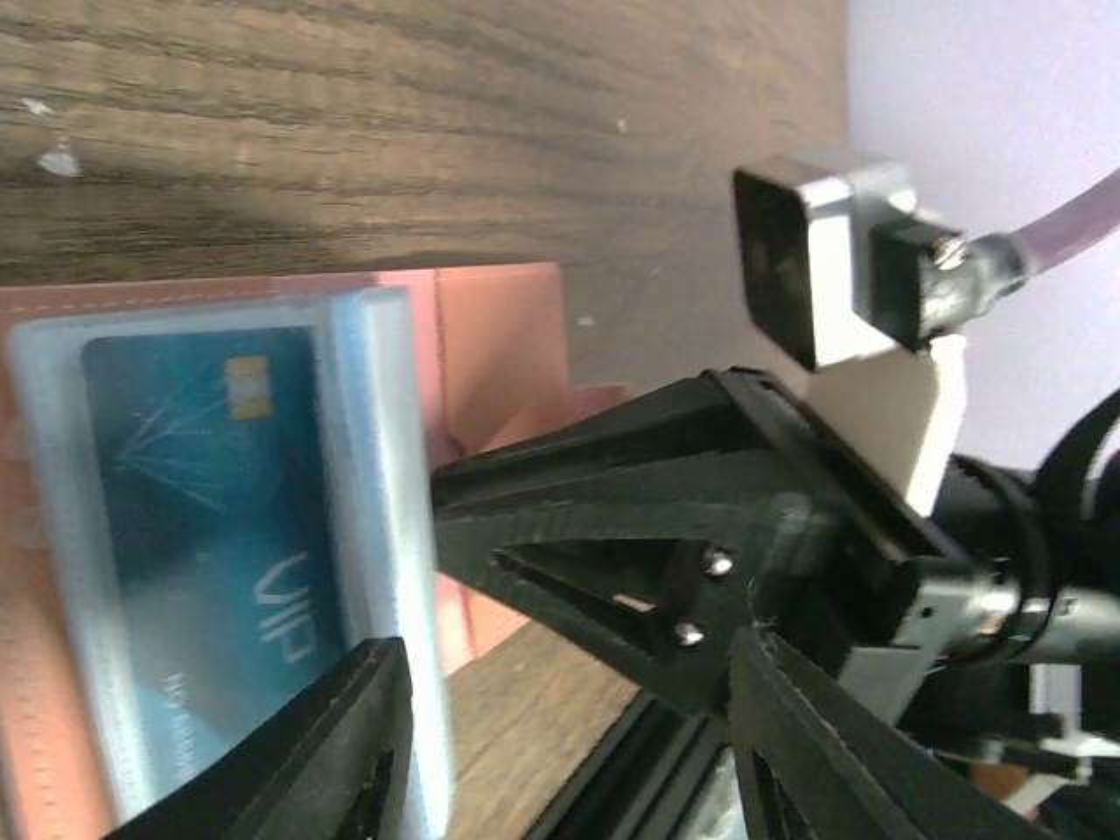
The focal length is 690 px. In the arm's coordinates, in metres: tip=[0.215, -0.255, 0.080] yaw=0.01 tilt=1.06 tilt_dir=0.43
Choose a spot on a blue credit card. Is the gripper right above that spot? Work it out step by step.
Blue credit card: at (203, 415)
Spot straight below the gripper: (247, 591)
Offset right in the image ~ -0.026 m
Offset up in the image ~ 0.036 m
Image right, in the arm's axes = (cos(yaw), sin(yaw)) = (cos(0.01), sin(0.01)) = (1.000, 0.010)
Image up, in the arm's axes = (-sin(yaw), cos(yaw)) = (-0.010, 1.000)
Move = offset right * image right + offset up * image up = -0.026 * (1.000, 0.010) + 0.036 * (-0.010, 1.000) = (-0.026, 0.036) m
Target = tip + move = (0.215, -0.255) + (-0.026, 0.036) = (0.189, -0.219) m
Length of the move = sqrt((-0.026)**2 + 0.036**2) = 0.044 m
Lined up (within 0.02 m)? 0.044 >= 0.02, so no
